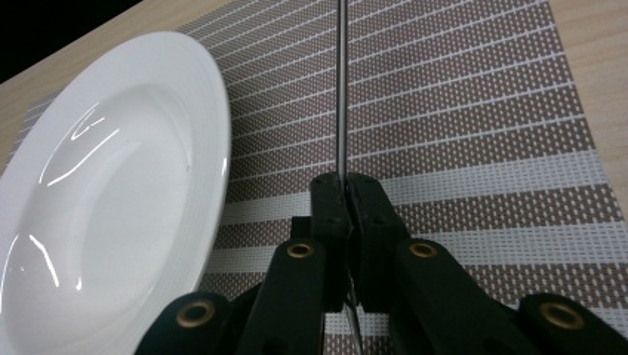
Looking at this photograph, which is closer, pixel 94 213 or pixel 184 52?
pixel 184 52

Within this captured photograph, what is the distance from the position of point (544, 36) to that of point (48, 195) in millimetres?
286

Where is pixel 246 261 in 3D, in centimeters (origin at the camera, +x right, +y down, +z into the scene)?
(-3.0, 3.8, 14.5)

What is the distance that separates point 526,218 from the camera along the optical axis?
0.10 metres

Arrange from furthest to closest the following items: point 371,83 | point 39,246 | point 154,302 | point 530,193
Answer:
1. point 39,246
2. point 371,83
3. point 154,302
4. point 530,193

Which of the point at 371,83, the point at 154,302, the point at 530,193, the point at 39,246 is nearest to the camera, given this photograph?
the point at 530,193

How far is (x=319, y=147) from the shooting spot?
0.15 m

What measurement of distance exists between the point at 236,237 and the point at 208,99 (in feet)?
0.21

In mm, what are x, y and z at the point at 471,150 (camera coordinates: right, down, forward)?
(57, -10, 116)

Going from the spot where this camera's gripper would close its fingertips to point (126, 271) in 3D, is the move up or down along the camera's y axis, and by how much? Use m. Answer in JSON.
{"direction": "down", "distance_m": 0.044}

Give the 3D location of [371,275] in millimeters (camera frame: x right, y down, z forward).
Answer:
(13, 23, 75)

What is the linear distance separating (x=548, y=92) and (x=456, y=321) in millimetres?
99

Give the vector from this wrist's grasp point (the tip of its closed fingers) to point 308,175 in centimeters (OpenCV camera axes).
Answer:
(-1.1, -0.7, 3.3)

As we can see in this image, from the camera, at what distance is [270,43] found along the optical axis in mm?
190

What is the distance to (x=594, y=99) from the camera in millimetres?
103

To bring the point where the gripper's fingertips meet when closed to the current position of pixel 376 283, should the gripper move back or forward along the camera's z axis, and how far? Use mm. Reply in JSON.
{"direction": "back", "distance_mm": 36}

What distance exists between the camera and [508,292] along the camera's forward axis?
9.7cm

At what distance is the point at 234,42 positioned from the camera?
0.682 ft

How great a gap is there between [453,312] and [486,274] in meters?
0.06

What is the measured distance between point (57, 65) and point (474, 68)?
423mm

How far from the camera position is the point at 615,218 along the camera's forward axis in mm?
91

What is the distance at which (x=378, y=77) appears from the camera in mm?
145

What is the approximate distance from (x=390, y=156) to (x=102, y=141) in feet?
0.63

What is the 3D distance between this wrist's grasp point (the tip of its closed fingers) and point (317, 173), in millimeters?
32

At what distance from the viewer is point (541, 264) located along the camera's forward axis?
0.10m

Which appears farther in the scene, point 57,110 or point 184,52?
point 57,110

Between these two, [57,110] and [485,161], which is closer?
[485,161]
